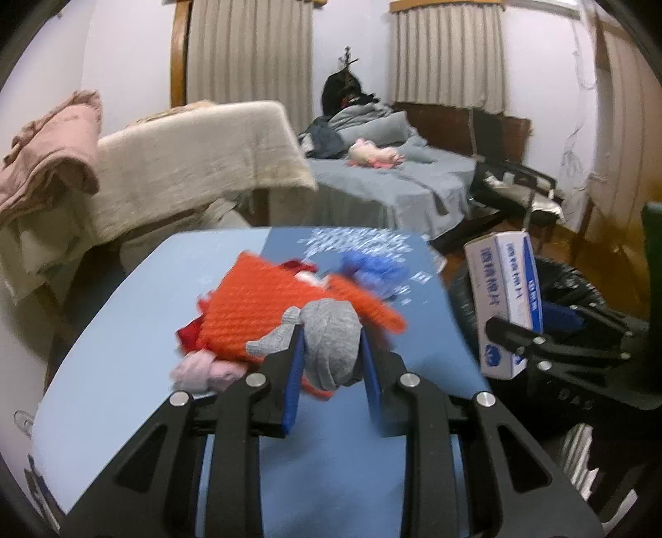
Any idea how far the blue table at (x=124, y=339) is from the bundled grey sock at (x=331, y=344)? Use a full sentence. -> The estimated distance from the bundled grey sock at (x=331, y=344) to the blue table at (x=124, y=339) is 0.331 m.
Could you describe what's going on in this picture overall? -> A black gripper with blue tips is holding a bundled grey piece of fabric above a blue table, where orange, red, pink and blue soft items are piled. Behind it is a lived-in bedroom with a bed, drawn curtains, an office chair and furniture draped with a cream cover.
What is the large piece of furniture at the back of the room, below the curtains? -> A bed
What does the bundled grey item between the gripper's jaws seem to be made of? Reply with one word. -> Fabric
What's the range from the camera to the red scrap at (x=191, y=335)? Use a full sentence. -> The z-distance from the camera to the red scrap at (x=191, y=335) is 0.248 m.
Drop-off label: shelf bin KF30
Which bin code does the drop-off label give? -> The drop-off label gives bin code KF30.
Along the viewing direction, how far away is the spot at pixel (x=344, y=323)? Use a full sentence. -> In camera coordinates, the spot at pixel (x=344, y=323) has a depth of 0.115 m.
